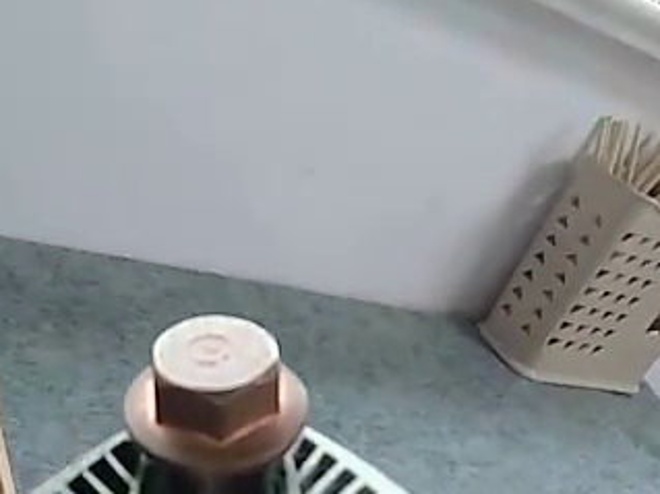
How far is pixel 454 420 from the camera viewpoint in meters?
0.592

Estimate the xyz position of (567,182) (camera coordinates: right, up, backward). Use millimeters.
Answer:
(172, 46, -703)

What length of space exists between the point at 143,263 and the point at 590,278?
313mm

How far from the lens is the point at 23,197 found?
51.7cm

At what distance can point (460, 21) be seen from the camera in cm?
58.7

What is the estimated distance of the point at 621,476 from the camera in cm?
64.1

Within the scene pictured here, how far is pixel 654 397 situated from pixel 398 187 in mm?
318

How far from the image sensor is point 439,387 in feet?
2.048

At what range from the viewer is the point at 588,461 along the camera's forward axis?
2.083ft

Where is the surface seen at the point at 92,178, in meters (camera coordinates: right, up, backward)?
(-0.137, 0.040, -0.530)

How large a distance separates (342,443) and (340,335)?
11.8 cm

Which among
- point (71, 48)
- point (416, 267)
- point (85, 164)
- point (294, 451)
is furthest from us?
point (416, 267)

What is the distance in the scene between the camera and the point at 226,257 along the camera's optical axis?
0.606 metres

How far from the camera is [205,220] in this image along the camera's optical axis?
58.2 centimetres

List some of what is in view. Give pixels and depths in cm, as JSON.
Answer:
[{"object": "bolt", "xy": [212, 422], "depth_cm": 11.0}, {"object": "white wall", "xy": [106, 48], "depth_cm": 49.3}]

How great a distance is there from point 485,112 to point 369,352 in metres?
0.177

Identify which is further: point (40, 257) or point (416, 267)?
point (416, 267)
